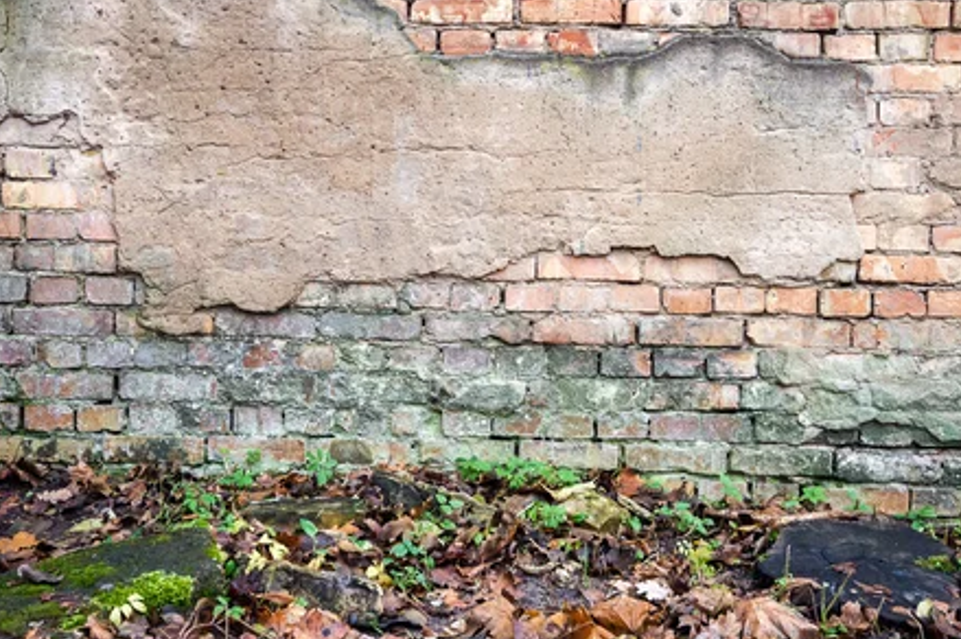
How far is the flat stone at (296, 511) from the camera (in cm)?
310.5
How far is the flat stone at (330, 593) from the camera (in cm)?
264.5
